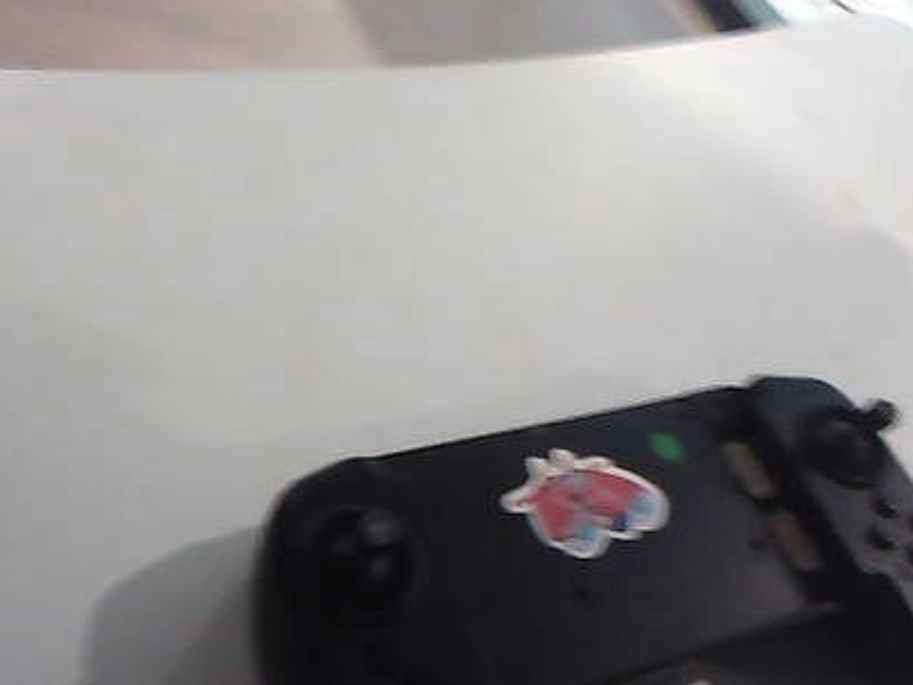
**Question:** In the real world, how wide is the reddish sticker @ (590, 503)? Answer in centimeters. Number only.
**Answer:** 3.7

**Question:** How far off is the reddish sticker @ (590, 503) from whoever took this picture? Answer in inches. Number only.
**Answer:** 11.9

